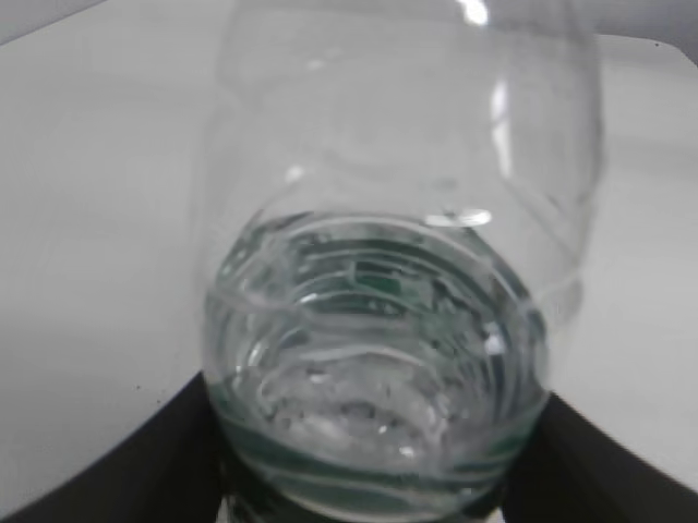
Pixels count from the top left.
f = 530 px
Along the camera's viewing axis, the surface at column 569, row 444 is 3.3 in out.
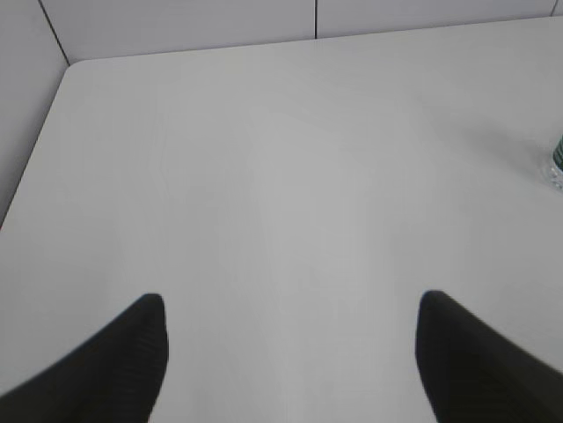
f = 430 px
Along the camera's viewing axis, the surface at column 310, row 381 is 14.1 in out.
